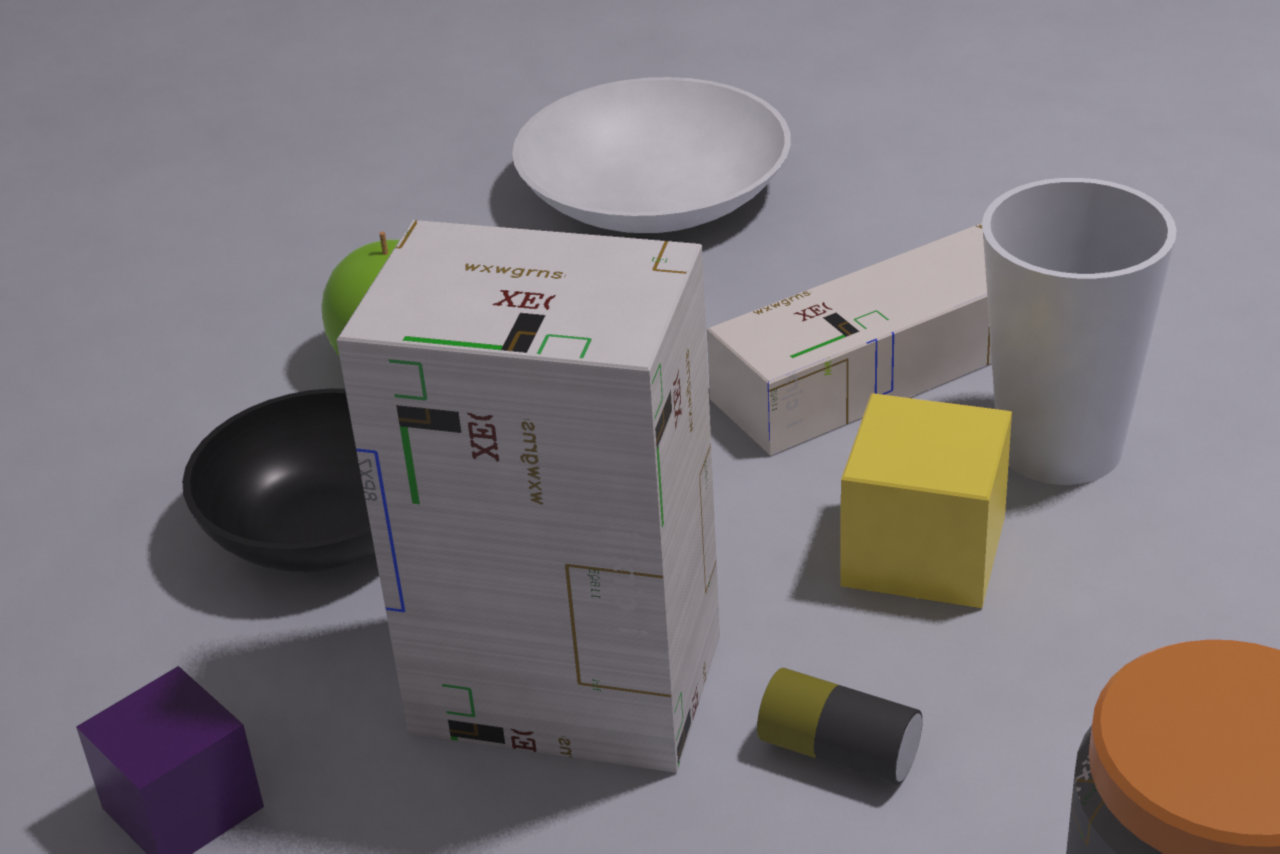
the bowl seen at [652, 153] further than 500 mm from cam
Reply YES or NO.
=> YES.
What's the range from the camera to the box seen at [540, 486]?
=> Maybe 621 mm.
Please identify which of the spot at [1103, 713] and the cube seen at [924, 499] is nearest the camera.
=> The spot at [1103, 713], by the look of it.
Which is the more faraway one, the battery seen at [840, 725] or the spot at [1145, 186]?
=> The spot at [1145, 186].
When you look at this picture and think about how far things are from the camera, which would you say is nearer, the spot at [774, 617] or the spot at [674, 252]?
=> The spot at [674, 252], by the look of it.
